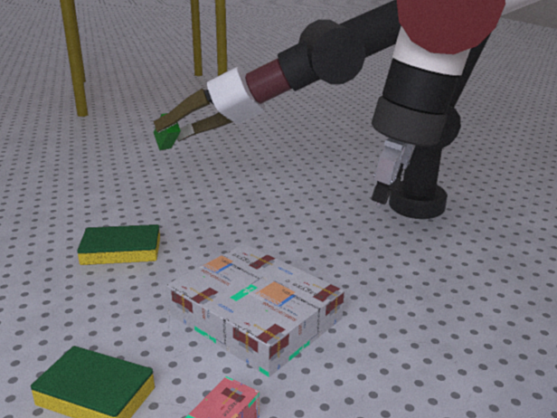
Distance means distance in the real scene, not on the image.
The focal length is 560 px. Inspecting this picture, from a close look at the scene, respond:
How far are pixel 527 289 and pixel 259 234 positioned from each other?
410mm

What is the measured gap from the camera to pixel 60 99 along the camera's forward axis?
5.311 feet

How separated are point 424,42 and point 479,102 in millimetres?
1221

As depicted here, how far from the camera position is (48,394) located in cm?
56.0

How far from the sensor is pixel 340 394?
596 mm

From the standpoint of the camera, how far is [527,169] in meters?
1.176

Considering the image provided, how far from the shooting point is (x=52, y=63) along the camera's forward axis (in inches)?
80.29

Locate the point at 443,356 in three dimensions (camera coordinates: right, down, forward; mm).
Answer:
(194, 173, 649)

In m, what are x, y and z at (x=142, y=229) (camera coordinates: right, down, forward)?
(-0.211, 0.032, 0.867)

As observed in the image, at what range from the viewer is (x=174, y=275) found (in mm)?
798

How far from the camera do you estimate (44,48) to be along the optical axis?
229.8cm

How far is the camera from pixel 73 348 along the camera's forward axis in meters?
0.616

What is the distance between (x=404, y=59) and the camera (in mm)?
561

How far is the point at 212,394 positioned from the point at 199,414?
0.027 metres

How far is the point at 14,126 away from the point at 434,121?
1.160m

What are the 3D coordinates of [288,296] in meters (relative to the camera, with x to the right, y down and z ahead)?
(0.013, 0.107, 0.679)

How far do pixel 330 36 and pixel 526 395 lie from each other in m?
0.496
